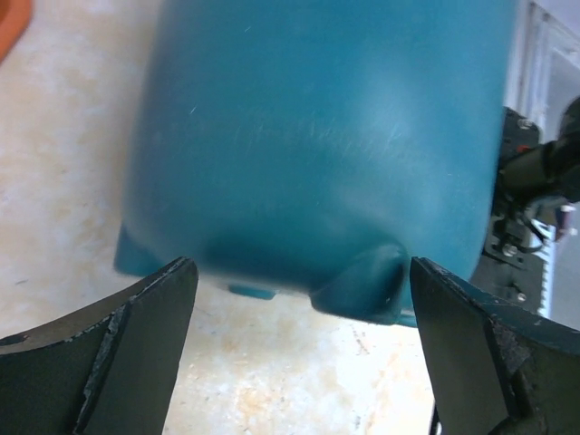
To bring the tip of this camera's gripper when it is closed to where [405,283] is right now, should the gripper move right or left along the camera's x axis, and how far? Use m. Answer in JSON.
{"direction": "right", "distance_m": 0.041}

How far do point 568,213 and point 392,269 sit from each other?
0.467 meters

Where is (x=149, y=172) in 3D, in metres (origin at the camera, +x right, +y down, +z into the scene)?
(-0.055, -0.018, 0.155)

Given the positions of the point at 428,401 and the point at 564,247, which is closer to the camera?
the point at 428,401

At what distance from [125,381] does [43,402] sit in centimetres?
2.9

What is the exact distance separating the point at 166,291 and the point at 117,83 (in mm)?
267

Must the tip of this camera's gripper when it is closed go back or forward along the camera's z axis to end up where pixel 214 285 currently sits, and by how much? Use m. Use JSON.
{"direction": "forward", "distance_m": 0.167}

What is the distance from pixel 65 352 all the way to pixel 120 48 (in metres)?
0.327

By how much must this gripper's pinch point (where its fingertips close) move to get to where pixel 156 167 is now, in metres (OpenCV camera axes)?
(-0.056, -0.039, 0.004)

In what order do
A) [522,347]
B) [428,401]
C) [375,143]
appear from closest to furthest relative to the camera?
1. [522,347]
2. [375,143]
3. [428,401]

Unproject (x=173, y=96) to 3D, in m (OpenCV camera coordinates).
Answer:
(-0.044, -0.046, 0.150)

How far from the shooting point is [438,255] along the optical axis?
15.9 centimetres

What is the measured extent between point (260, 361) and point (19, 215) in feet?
0.680

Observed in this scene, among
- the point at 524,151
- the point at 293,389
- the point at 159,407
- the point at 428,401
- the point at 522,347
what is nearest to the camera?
the point at 522,347

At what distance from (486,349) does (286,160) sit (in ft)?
0.286

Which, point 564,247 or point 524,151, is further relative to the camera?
point 564,247

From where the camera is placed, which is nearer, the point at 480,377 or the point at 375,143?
the point at 480,377

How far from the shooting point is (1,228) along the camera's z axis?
27.3 centimetres

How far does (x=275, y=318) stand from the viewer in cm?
32.8

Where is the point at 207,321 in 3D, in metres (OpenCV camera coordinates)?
(-0.064, 0.081, 0.309)

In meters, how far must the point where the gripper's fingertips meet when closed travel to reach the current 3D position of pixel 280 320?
0.193

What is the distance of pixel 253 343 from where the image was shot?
0.318 m

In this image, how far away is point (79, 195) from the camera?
29.5 cm

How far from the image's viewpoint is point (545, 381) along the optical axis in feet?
0.214

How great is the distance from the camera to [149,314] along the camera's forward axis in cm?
10.4

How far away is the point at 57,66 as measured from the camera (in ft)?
1.014

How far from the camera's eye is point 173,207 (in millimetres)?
151
